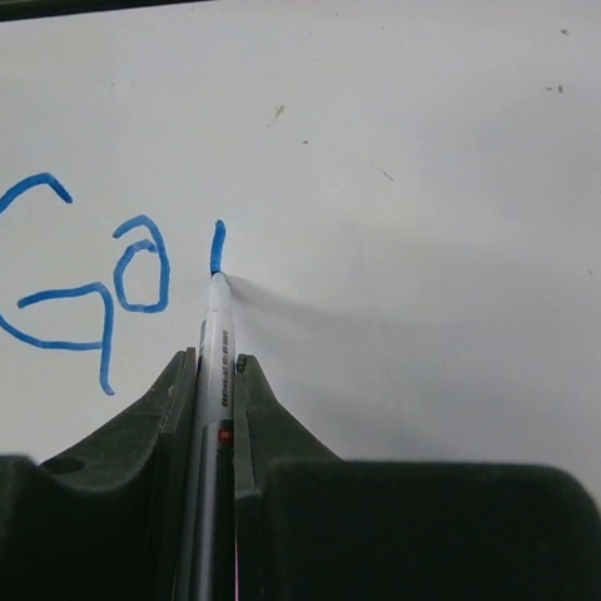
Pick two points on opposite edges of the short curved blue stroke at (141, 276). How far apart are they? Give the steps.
Physical size ≈ 3.5 cm
Opposite edges: (140, 216), (143, 312)
Size in pixels = √((143 − 140)² + (312 − 216)²) = 96 px
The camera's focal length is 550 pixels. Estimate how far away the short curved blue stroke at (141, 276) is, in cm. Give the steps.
Distance = focal length × physical size ÷ size in pixels = 550 × 3.5 ÷ 96 = 20.1 cm
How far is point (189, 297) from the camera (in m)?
0.194
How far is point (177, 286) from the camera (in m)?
0.192
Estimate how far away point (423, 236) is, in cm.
18.3
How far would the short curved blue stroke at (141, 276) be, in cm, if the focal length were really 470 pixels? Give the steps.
Distance = focal length × physical size ÷ size in pixels = 470 × 3.5 ÷ 96 = 17.1 cm
